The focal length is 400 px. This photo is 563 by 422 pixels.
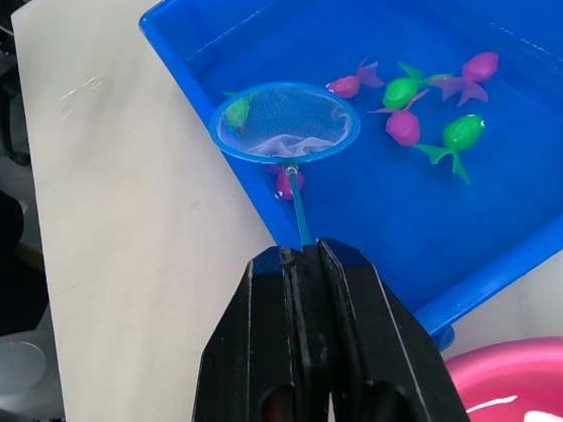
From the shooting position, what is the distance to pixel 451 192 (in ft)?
0.726

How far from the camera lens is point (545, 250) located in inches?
5.89

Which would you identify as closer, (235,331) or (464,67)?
(235,331)

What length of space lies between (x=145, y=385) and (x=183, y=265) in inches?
3.10

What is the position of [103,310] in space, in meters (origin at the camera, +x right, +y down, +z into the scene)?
(-0.125, 0.070, 0.277)

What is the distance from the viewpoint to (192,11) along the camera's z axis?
0.974 feet

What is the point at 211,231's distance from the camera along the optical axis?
27.7 cm

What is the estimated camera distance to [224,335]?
0.064 m

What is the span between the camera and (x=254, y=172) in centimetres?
20.8

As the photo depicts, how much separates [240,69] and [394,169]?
0.515 ft

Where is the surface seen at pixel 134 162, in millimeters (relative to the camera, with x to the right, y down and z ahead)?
(-125, -42, 338)

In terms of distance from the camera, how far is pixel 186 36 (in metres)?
0.306

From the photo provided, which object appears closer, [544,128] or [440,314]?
[440,314]

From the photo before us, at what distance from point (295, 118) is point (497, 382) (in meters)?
0.143

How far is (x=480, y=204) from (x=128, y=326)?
23.0cm

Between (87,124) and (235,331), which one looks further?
(87,124)

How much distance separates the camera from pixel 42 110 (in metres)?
0.421

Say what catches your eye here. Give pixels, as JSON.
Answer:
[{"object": "handle", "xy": [296, 208]}]
